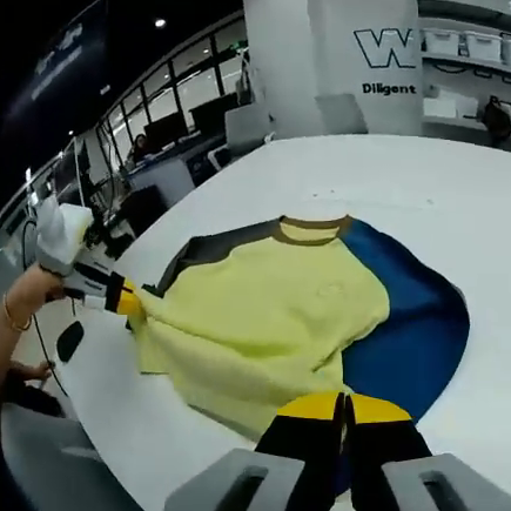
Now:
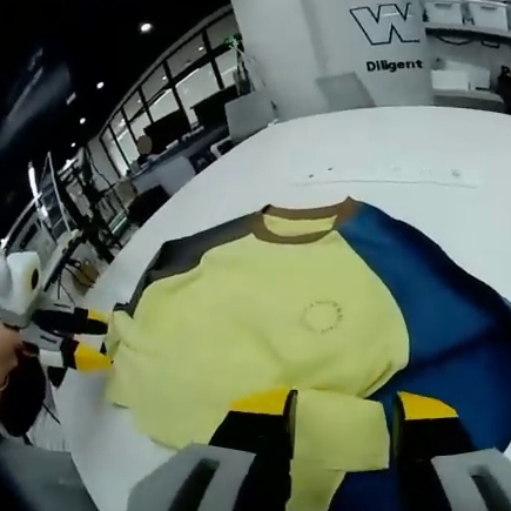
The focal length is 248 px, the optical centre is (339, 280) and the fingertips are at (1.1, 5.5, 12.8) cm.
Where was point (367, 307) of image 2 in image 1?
[360, 288]
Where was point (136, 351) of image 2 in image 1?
[167, 324]
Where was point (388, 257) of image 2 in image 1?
[376, 258]
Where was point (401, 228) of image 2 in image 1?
[385, 239]
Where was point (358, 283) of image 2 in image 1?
[355, 274]
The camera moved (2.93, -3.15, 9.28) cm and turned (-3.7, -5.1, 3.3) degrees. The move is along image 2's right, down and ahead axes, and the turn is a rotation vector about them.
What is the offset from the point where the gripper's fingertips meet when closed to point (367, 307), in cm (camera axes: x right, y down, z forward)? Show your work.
Match in image 1: (360, 288)
Lens distortion: small
Corrected for the turn = (360, 288) rotated by (3.7, 5.1, -3.3) degrees = (382, 270)
Parallax in y = 270 - 307 = -37 px
Pixels from centre = 270 - 280 = -10 px
Depth = (focal length · move down - pixels from centre · move ahead) / parallax = (248 · (-3.15) - (-10) · 9.28) / (-37) = (-781.2 - (-92.8)) / (-37) = -688.4 / (-37) = 18.6 cm
Right of the camera = (x - centre x) · depth / focal length = (367 - 339) · 18.6 / 248 = 2.1 cm
Down from the camera = (y - centre y) · depth / focal length = (307 - 280) · 18.6 / 248 = 2.0 cm
From the fingertips = (right, down, depth) - fingertips = (2.1, 2.0, 18.6) - (1.1, 5.5, 12.8) = (1.0, -3.5, 5.8) cm
Would closing now pinch that exact spot? no
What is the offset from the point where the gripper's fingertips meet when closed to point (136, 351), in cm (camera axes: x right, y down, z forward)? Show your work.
Match in image 1: (167, 324)
Lens distortion: too large to triangulate
Depth by eye ≈ 20.6 cm
Right of the camera ≈ -23.4 cm
Down from the camera ≈ 8.2 cm
From the fingertips = (right, down, depth) - fingertips = (-23.4, 8.2, 20.6) - (1.1, 5.5, 12.8) = (-24.5, 2.7, 7.8) cm
Would closing now pinch that exact spot? no
